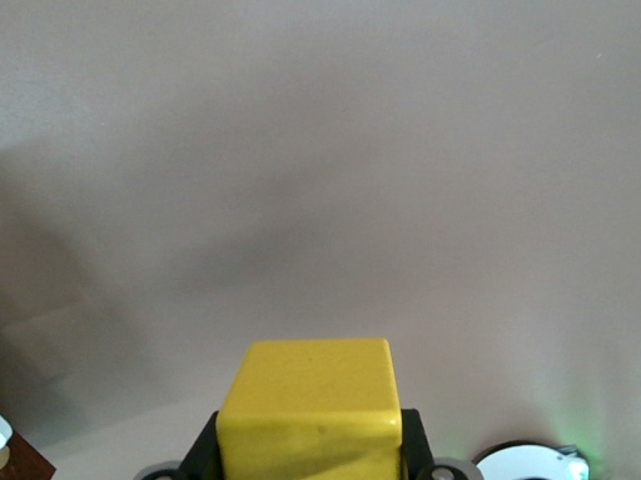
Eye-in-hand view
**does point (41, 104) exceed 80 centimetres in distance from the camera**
No.

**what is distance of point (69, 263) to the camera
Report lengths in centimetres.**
53.8

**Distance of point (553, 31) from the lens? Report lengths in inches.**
16.1

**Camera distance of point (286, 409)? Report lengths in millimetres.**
124

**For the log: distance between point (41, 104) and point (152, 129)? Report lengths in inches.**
4.0

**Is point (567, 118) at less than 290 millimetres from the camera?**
No.

